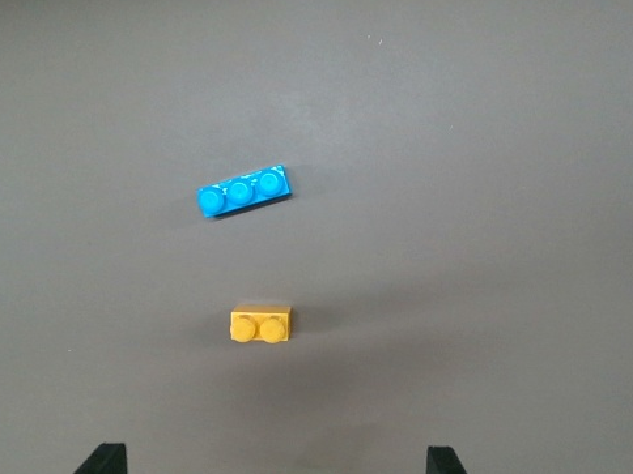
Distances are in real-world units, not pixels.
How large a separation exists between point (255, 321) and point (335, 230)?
0.442ft

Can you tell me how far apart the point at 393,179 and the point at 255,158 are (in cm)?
15.4

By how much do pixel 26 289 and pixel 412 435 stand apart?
48.5 centimetres

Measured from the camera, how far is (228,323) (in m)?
0.582

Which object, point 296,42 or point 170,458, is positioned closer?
point 296,42

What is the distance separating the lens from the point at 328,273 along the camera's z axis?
1.889ft

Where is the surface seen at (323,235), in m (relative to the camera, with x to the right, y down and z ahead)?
(0.008, -0.001, 0.572)

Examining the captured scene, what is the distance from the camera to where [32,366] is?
0.590 meters

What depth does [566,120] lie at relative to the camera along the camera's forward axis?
558 millimetres

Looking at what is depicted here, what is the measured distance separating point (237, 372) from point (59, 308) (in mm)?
221

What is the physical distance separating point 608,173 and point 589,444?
1.045ft

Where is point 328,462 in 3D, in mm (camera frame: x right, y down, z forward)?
(15, 272, 594)

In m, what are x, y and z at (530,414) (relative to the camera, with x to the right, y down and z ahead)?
(0.252, 0.210, 0.586)

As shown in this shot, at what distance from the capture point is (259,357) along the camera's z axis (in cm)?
58.5

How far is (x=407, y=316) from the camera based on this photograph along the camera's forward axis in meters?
0.578

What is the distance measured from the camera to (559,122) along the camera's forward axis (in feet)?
1.833

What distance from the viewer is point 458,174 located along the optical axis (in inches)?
22.24

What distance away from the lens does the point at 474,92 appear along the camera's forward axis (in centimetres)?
55.7

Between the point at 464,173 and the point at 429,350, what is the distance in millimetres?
205
